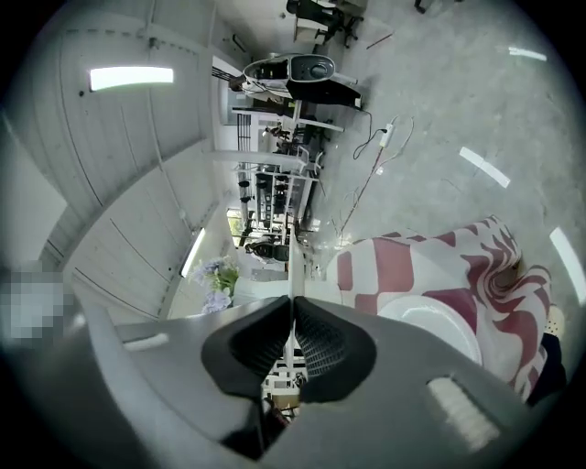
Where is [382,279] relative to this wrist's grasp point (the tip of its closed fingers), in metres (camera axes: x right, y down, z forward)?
(0.129, 0.015, 0.058)

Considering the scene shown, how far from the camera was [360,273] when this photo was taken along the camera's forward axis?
8.59 inches

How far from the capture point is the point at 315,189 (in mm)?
3073

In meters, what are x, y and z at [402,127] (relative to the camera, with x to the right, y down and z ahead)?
(0.799, -0.751, 0.710)

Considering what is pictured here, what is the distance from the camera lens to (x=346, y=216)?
158.6 cm

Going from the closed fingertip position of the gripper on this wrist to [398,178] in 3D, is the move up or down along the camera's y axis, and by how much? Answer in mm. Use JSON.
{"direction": "up", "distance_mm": 424}

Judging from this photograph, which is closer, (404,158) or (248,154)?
(404,158)

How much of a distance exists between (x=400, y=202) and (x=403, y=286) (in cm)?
93.9

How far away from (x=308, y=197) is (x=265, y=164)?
130.7 centimetres

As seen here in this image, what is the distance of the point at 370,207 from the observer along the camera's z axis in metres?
1.139

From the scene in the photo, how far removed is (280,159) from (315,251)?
2.150 m

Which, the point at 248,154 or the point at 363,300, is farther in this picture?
the point at 248,154

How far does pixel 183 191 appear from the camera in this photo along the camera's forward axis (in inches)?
93.20

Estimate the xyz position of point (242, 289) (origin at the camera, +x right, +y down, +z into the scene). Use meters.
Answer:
(-0.105, 0.122, 0.261)

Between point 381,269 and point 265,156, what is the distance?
328.5 centimetres

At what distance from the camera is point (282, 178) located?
9.262ft

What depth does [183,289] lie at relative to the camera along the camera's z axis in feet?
8.233

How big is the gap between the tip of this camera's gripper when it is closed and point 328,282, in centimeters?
23.6

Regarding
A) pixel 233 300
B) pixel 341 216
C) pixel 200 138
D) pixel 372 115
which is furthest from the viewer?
pixel 200 138

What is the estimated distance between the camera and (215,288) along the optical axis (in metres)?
0.242

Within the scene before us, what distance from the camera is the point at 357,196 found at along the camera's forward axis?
136.2 cm

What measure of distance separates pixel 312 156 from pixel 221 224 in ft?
11.898

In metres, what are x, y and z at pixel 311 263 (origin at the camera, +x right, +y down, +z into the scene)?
(0.397, 0.704, 2.881)

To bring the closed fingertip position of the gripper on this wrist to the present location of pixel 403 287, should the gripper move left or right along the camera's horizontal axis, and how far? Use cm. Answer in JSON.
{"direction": "right", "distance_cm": 13.2}

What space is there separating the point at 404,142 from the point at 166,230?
11.148 ft

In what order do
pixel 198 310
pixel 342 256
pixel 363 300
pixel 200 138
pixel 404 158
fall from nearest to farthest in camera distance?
pixel 363 300 < pixel 342 256 < pixel 404 158 < pixel 200 138 < pixel 198 310

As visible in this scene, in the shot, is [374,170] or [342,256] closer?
[342,256]
